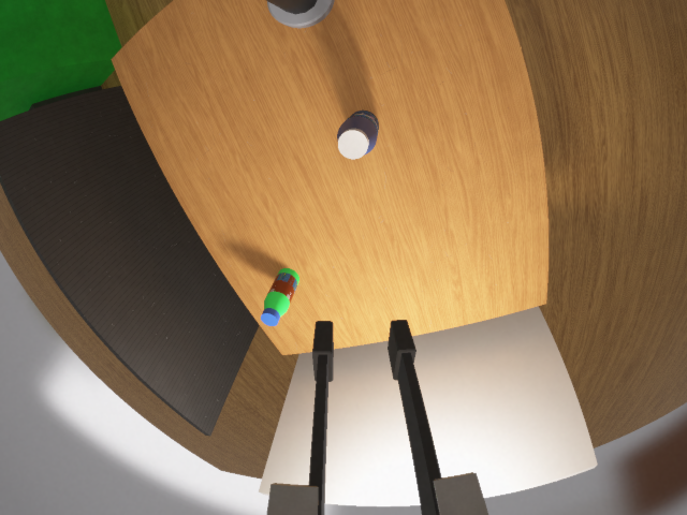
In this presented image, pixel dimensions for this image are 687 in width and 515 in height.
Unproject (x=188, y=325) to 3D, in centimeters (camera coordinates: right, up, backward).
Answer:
(-36.1, -15.9, -62.0)

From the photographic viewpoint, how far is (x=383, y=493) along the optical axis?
41.3 cm

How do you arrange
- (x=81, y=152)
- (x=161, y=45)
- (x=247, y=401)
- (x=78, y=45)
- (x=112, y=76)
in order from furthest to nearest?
1. (x=247, y=401)
2. (x=112, y=76)
3. (x=78, y=45)
4. (x=81, y=152)
5. (x=161, y=45)

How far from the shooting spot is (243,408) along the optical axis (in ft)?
7.667

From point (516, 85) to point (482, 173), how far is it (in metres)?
0.146

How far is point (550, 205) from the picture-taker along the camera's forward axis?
39.94 inches

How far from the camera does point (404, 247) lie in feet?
1.630

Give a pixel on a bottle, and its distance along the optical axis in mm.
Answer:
[355, 137], 276 mm

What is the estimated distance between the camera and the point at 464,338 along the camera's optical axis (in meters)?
0.641

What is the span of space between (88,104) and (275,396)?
2180 millimetres

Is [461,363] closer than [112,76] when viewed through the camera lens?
Yes

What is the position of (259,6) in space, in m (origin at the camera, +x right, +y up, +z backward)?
(-0.120, 0.356, -0.308)

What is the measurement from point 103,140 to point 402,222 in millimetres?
645

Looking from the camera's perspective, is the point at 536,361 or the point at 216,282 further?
the point at 216,282

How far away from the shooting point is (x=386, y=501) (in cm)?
39.7

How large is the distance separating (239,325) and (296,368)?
0.658 feet

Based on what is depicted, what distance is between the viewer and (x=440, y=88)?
1.147 feet

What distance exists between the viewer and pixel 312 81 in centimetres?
36.8
